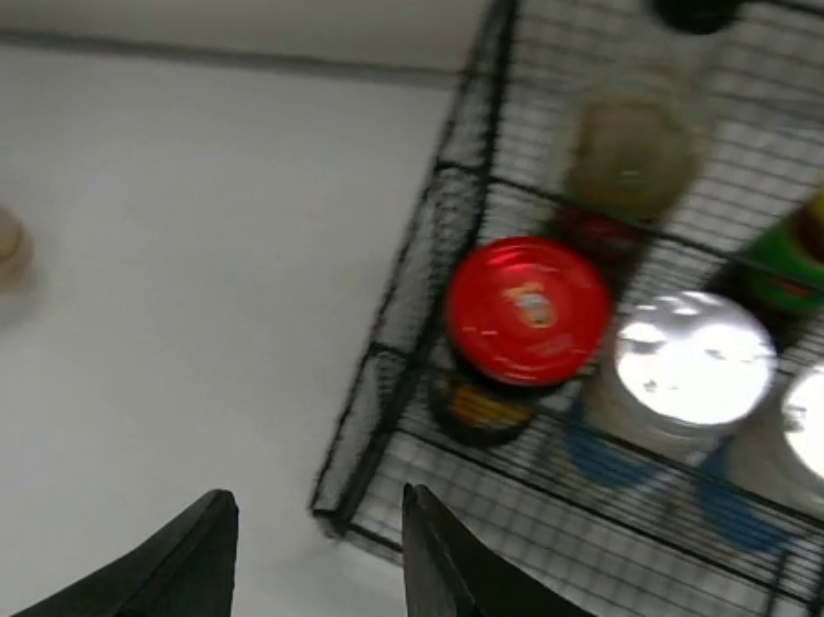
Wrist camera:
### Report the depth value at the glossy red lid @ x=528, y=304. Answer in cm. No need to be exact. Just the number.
30

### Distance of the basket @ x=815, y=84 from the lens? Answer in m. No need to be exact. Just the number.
0.52

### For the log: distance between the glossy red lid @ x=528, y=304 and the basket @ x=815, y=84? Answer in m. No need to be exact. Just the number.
0.40

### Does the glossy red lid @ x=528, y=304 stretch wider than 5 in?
No.

